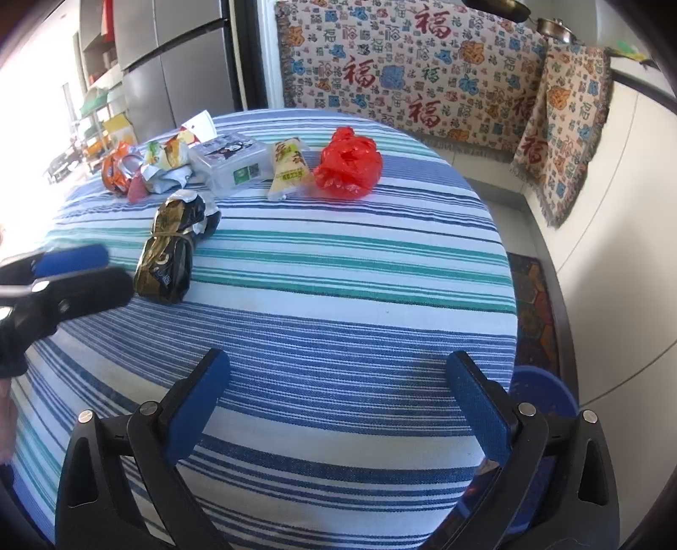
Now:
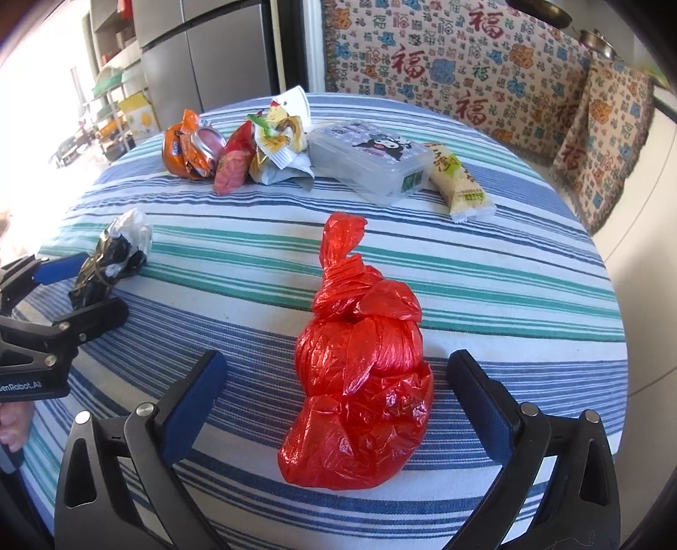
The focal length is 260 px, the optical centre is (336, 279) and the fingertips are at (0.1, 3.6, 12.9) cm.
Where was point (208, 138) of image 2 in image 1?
[130, 162]
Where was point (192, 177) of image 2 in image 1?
[119, 193]
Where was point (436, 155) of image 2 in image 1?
[279, 148]
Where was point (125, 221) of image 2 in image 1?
[76, 227]
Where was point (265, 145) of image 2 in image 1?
[151, 164]
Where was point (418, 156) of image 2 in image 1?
[248, 152]
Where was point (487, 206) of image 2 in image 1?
[308, 181]
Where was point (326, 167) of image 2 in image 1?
[199, 175]
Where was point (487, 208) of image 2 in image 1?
[308, 183]
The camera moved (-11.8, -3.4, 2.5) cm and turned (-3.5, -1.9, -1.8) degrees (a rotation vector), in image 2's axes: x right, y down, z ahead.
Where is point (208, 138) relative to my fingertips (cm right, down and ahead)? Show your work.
Match in image 1: (130, 162)
Lens distortion: too large to triangulate
Depth ≈ 18.2 cm
Right of the camera ≈ -11.1 cm
Down from the camera ≈ -12.2 cm
Offset = (right, down, depth) − fingertips = (-11.1, -12.2, 18.2) − (0.1, 3.6, 12.9) = (-11.2, -15.8, 5.3) cm
Would the fingertips close on that exact spot? no
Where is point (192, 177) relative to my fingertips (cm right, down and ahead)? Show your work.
Match in image 1: (119, 193)
Lens distortion: too large to triangulate
Depth ≈ 19.0 cm
Right of the camera ≈ -12.6 cm
Down from the camera ≈ -8.9 cm
Offset = (right, down, depth) − fingertips = (-12.6, -8.9, 19.0) − (0.1, 3.6, 12.9) = (-12.7, -12.5, 6.1) cm
Would the fingertips close on that exact spot? no
